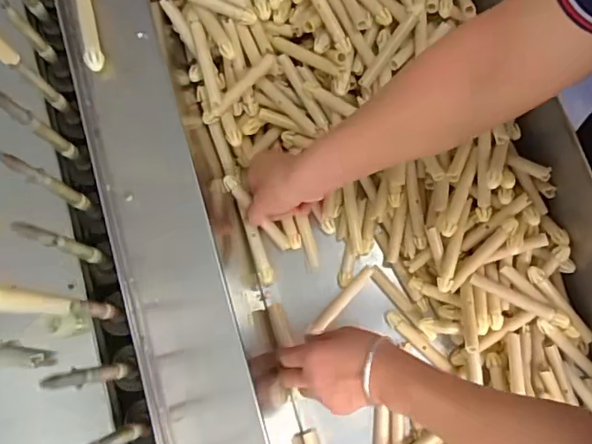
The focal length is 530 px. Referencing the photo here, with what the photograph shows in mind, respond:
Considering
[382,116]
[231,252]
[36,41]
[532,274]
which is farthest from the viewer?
[231,252]

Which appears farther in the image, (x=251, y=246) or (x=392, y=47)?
(x=251, y=246)

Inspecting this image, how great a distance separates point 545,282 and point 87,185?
1.617 ft

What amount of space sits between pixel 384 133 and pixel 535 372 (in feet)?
1.100

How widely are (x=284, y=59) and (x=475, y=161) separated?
0.250 meters

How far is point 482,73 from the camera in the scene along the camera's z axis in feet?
1.181

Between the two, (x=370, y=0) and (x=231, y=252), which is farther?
(x=231, y=252)

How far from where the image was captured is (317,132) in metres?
0.620

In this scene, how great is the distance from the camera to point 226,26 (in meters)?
0.590

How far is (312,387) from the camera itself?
0.522 metres

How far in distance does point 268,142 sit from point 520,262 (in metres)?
0.331

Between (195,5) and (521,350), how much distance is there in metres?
0.533

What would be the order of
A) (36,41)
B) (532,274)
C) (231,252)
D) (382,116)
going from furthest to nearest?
(231,252), (532,274), (36,41), (382,116)

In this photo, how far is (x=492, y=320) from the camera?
571 mm

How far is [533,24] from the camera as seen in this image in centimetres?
33.0

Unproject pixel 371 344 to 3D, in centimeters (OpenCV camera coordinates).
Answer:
(7.3, 11.6, 49.8)

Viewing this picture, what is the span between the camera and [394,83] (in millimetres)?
420

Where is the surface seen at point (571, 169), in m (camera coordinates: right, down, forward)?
(0.308, -0.059, 0.554)

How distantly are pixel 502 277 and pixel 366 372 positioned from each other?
214 mm

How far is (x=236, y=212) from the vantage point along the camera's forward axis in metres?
0.652

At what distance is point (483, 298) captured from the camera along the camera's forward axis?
579 millimetres

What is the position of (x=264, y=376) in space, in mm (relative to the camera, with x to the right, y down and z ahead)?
(-31, 161, 563)

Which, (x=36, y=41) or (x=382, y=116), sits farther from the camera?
(x=36, y=41)
